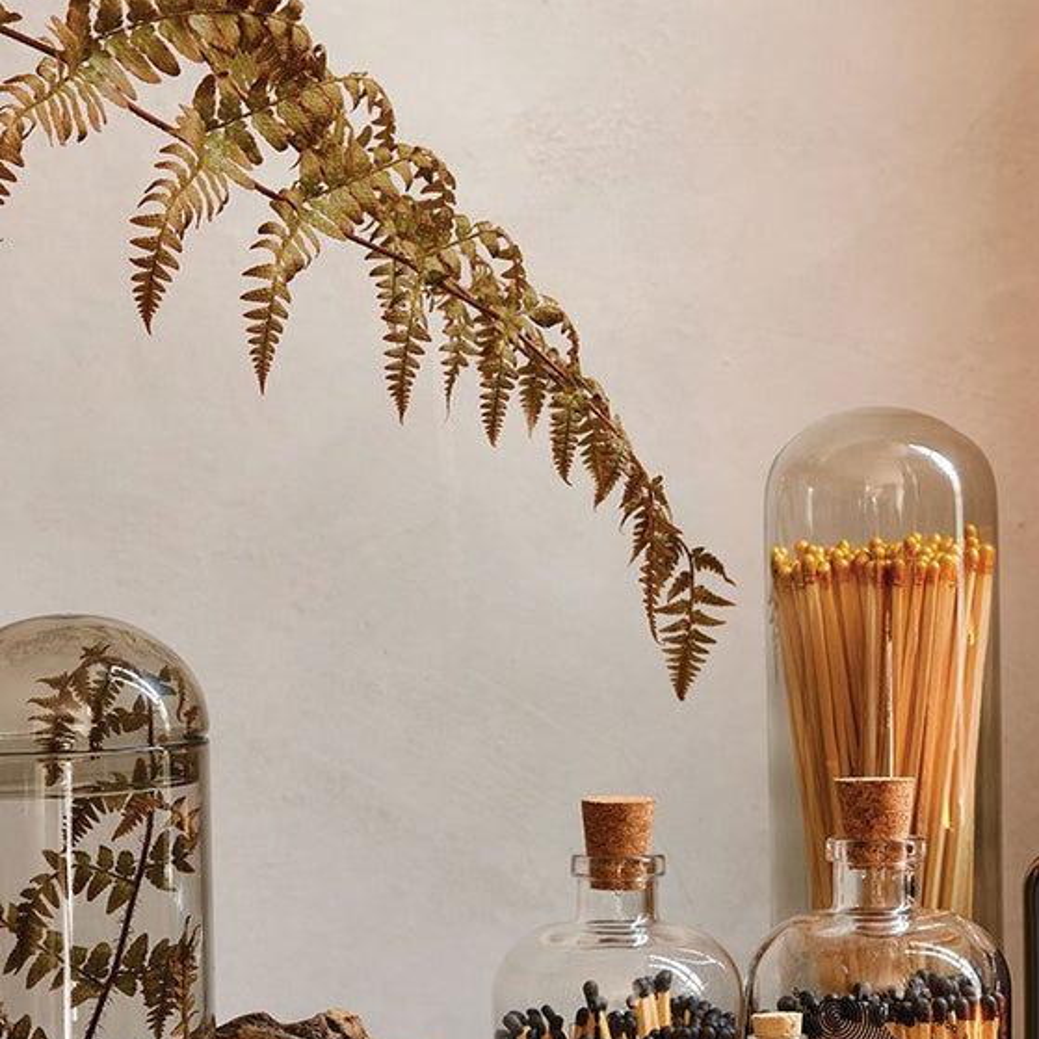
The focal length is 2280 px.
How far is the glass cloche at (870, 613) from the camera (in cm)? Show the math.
Endpoints: (920, 412), (927, 899)
Physical size ~ 22.7 cm
Size in pixels = sqrt((927 - 920)**2 + (899 - 412)**2) = 487 px
Distance = focal length * physical size / size in pixels = 2280 * 22.7 / 487 = 106.3 cm
